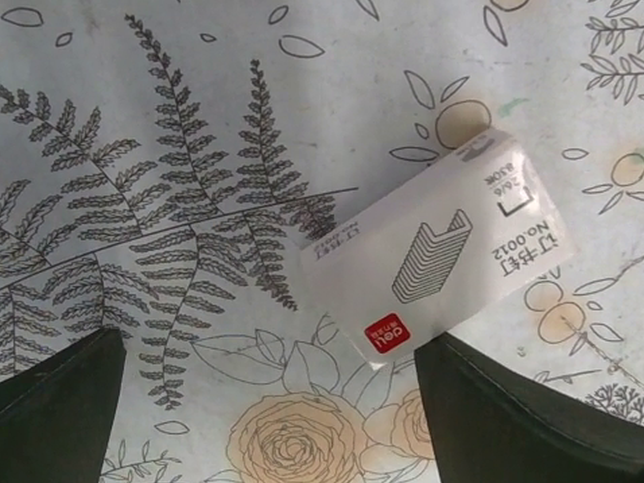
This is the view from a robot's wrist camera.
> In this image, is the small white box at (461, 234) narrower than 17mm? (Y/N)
N.
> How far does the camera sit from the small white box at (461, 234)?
12.6cm.
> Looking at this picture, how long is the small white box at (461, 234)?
5.3cm.
